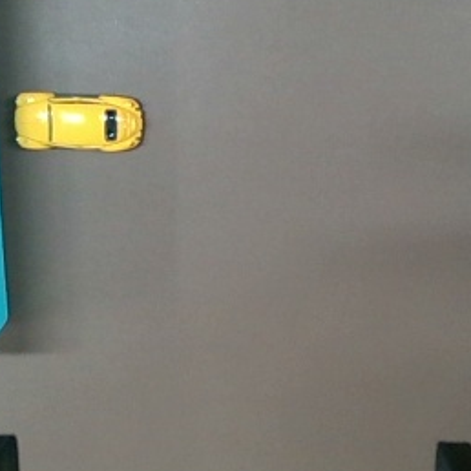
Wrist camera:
> Of the two sideways gaps around the yellow beetle car, is the gap to the left border the smaller one?
Yes.
> If this photo were flipped top-to-bottom, on which side would the yellow beetle car appear, left or right?
Left.
